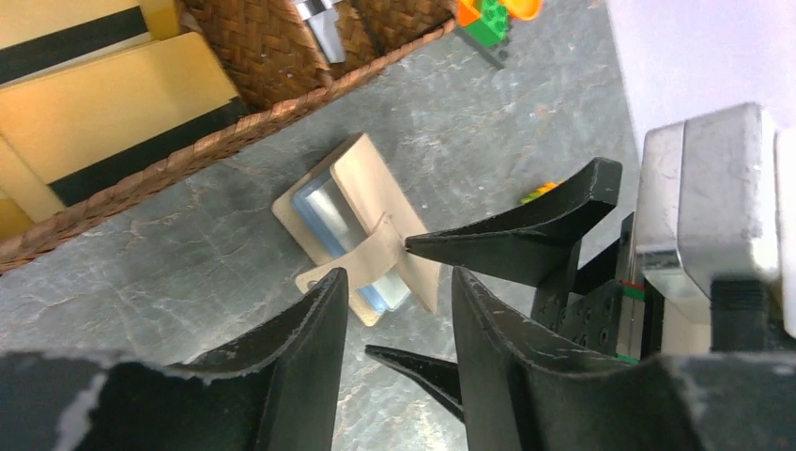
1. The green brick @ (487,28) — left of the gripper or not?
No
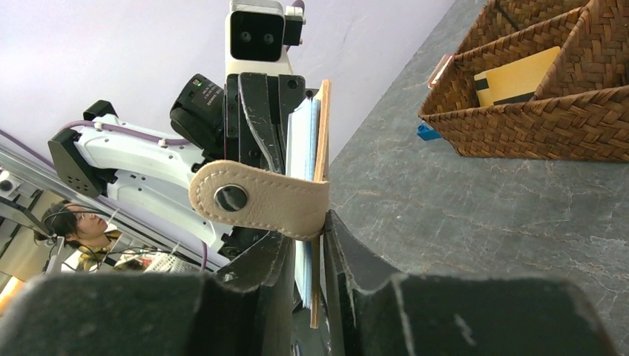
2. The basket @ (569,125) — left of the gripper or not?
No
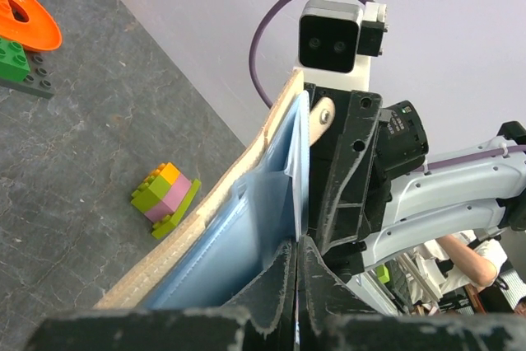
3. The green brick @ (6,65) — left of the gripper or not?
Yes
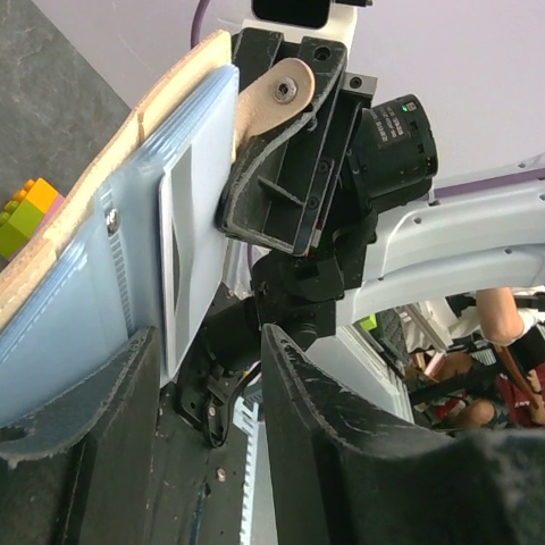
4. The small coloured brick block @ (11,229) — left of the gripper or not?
Yes
